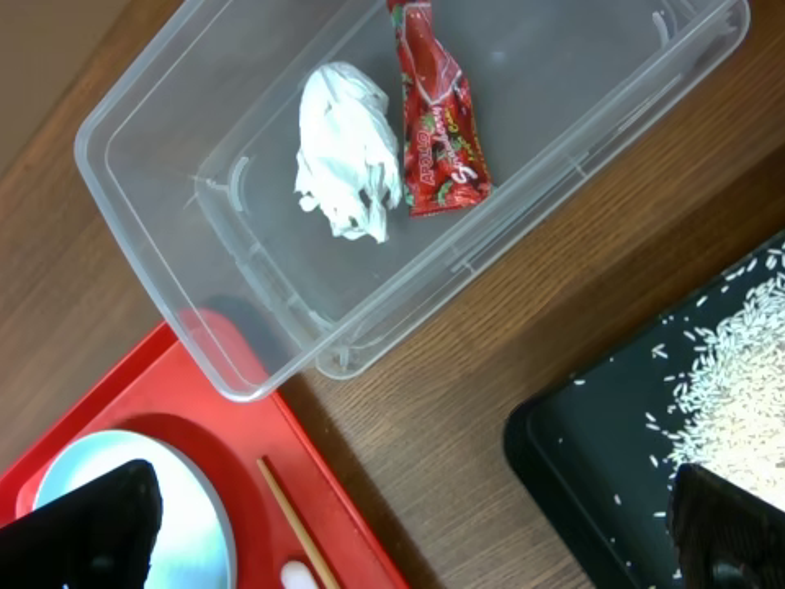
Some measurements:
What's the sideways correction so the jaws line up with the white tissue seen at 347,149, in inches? 1.6 inches to the left.
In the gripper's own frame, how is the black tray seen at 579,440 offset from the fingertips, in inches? Go 3.7 inches to the right, 5.3 inches down and 6.8 inches forward.
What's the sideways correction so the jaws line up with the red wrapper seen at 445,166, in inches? 0.7 inches to the right.
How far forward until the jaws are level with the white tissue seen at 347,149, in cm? The white tissue seen at 347,149 is 25.2 centimeters ahead.
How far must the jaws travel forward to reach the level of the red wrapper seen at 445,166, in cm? Around 23.2 centimeters forward.
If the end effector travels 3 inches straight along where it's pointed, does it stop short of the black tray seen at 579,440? Yep
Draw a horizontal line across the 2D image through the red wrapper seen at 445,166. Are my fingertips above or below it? The fingertips appear below the red wrapper seen at 445,166 in the 2D image.
